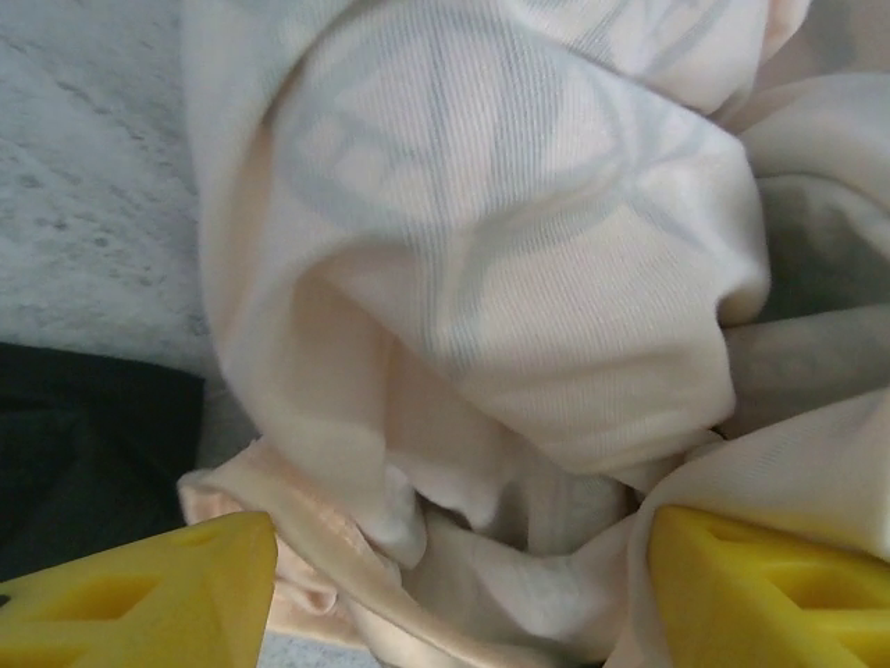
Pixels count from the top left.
The plain black garment at (84, 459), left of the hand or right of it? Use a full sentence. Horizontally, the plain black garment at (84, 459) is offset from the gripper to the left.
Along the approach direction, how far must the gripper still advance to reach the plain black garment at (84, 459)? (Unit: mm) Use a full sentence. Only counting the approach direction, the plain black garment at (84, 459) is forward of the fingertip plane by 19 millimeters.
